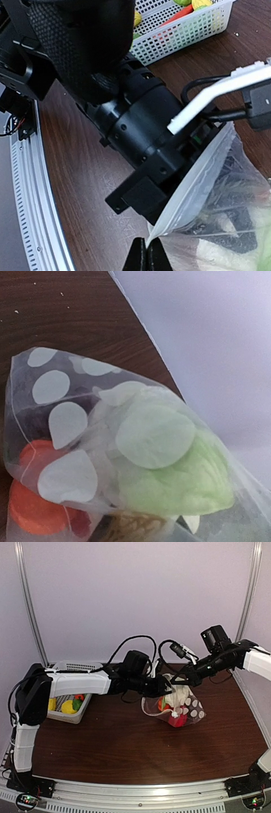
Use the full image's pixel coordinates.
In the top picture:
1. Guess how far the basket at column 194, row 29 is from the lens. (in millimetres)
Roughly 384 millimetres from the viewpoint.
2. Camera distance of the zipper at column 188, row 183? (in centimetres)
It's about 10.9 centimetres away.
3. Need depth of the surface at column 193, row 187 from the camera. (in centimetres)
Roughly 11.0 centimetres.
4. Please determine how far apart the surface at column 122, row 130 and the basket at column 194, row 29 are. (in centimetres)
Roughly 34.6 centimetres in a straight line.
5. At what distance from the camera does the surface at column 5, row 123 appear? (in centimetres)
63.9 centimetres.
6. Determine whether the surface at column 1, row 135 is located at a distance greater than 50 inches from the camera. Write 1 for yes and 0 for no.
0
